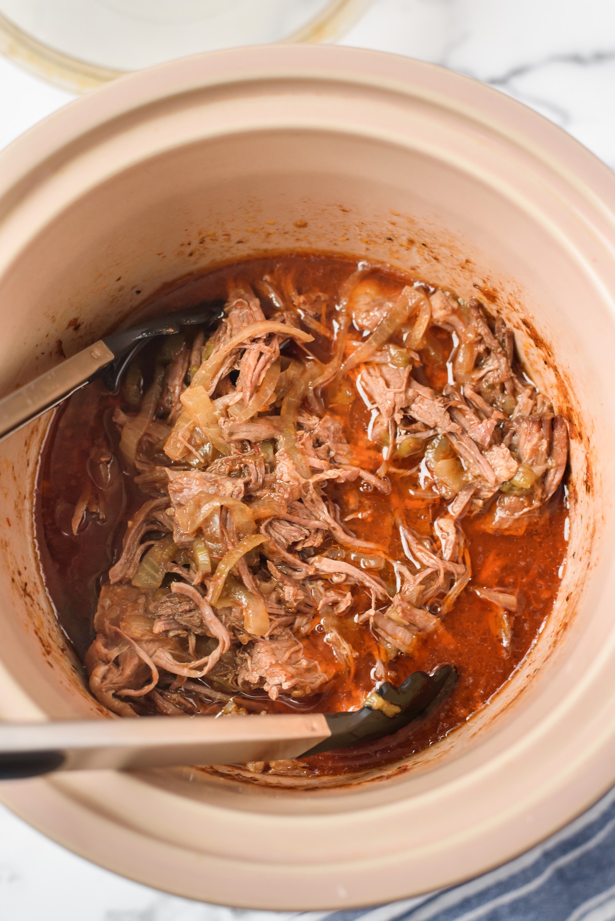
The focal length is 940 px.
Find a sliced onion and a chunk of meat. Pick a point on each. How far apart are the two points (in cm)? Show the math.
Sliced onion: pixel (238, 340), depth ~ 32.7 cm
Chunk of meat: pixel (281, 668), depth ~ 31.4 cm
Gap across the image ~ 11.3 cm
Depth gap = 32.7 - 31.4 = 1.3 cm
Distance = sqrt(gap across the image**2 + depth gap**2) = sqrt(11.3**2 + 1.3**2) = 11.4 cm
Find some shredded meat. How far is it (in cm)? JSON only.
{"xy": [307, 488], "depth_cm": 32.6}
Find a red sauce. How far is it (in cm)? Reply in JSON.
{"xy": [372, 525], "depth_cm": 33.6}
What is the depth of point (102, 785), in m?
0.25
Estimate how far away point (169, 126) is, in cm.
27.8
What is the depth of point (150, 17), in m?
0.39
